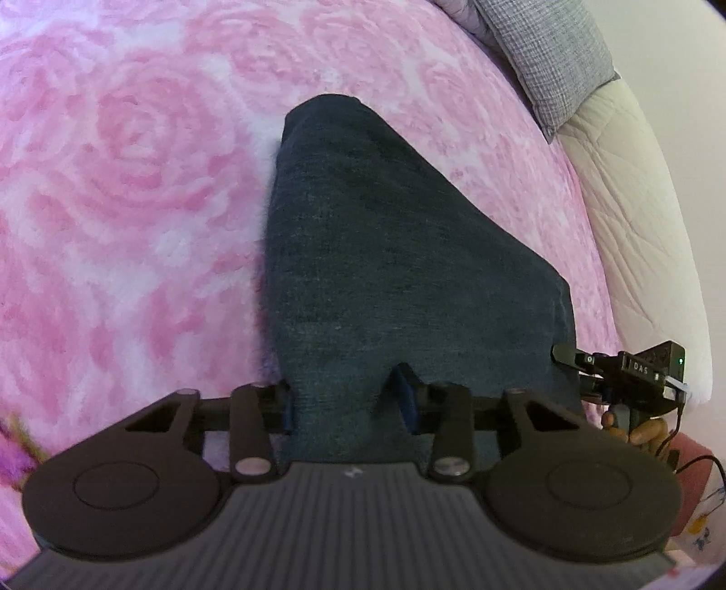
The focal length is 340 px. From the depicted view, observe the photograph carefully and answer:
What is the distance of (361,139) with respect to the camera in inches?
7.18

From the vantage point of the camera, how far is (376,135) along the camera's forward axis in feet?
0.619

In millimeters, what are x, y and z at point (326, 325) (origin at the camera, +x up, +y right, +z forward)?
(-14, -11, 141)

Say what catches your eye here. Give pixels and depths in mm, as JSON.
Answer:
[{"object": "grey pillow", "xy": [549, 59], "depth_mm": 486}, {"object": "pink rose-patterned blanket", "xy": [136, 182], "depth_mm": 126}, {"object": "cream quilted headboard", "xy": [635, 218], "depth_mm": 553}]

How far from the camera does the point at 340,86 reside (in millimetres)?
235

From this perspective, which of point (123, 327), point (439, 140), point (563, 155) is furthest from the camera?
point (563, 155)

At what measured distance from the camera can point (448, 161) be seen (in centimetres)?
29.9

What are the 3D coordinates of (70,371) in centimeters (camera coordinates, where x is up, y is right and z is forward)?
(-3.0, -10.7, 9.2)

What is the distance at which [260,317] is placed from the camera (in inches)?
5.76

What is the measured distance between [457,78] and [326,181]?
0.370 m

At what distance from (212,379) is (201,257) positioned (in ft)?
0.175

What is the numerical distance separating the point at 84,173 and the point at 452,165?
0.297 m

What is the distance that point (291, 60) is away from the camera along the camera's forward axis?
211 millimetres

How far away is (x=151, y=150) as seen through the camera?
0.437ft

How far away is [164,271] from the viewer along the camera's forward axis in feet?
0.414

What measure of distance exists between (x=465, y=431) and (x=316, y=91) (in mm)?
237

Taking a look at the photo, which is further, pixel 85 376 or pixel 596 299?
pixel 596 299
